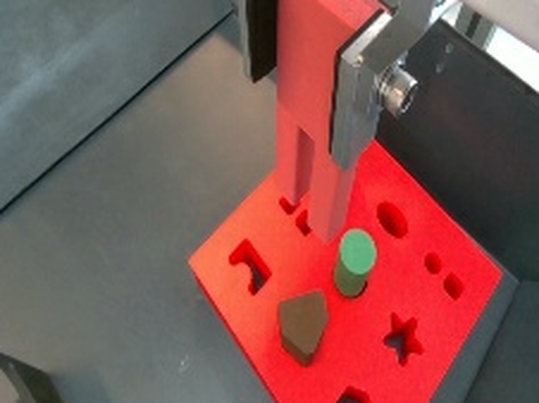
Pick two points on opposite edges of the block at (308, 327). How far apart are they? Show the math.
True size ≈ 3.7 cm
Edges: (280, 327), (325, 327)
Size in pixels = 325 − 280 = 45 px
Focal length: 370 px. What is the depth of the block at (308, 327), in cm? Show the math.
Distance = focal length × true size ÷ size in pixels = 370 × 3.7 ÷ 45 = 30.4 cm
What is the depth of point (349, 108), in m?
0.118
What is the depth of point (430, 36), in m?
0.402
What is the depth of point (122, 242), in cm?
43.9
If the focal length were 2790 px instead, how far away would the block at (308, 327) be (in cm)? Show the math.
Distance = focal length × true size ÷ size in pixels = 2790 × 3.7 ÷ 45 = 229.4 cm
